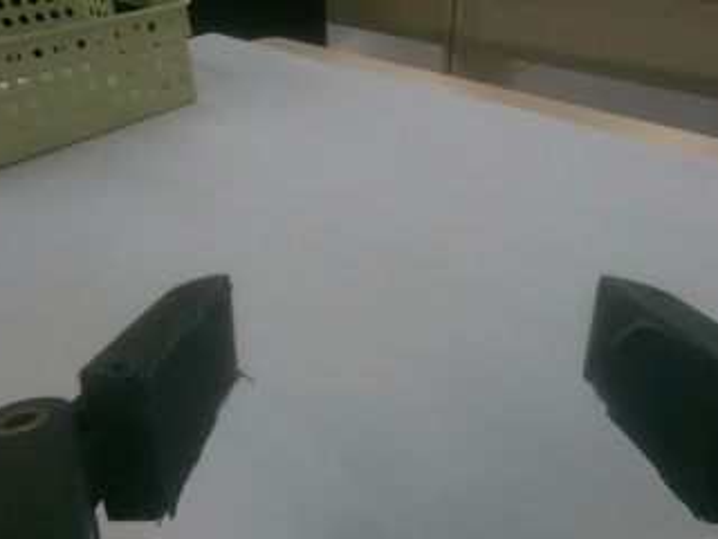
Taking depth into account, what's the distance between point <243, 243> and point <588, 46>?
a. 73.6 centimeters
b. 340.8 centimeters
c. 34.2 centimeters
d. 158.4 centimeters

d

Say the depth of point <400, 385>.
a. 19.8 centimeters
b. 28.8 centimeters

a

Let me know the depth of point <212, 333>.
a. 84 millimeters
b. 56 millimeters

a

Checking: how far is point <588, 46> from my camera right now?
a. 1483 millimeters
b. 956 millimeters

a

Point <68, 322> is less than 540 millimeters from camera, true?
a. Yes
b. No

a

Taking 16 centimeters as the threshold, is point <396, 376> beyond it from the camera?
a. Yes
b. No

a

